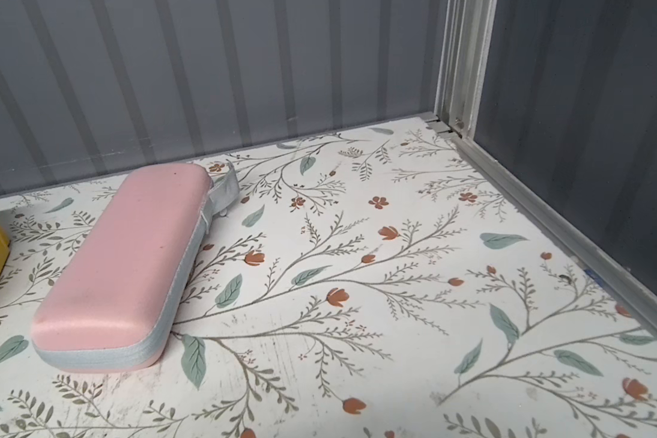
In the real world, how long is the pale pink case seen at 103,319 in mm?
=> 171 mm.
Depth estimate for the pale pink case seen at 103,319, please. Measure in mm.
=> 223 mm.
